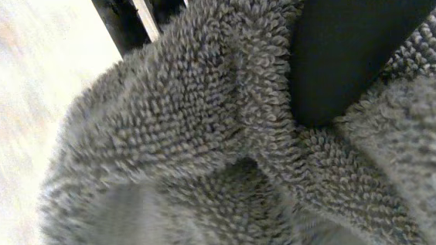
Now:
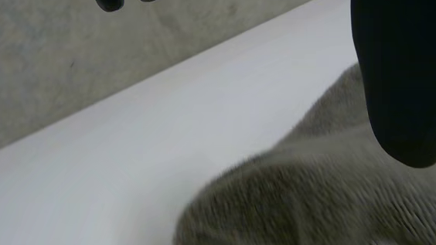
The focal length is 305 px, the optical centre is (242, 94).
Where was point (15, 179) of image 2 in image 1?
out of view
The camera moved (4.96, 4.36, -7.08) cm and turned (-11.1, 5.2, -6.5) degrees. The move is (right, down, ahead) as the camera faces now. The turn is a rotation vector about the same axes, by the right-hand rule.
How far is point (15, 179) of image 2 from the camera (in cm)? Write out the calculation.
Match in image 1: out of view, so can't triangulate
Estimated depth ≈ 52.9 cm
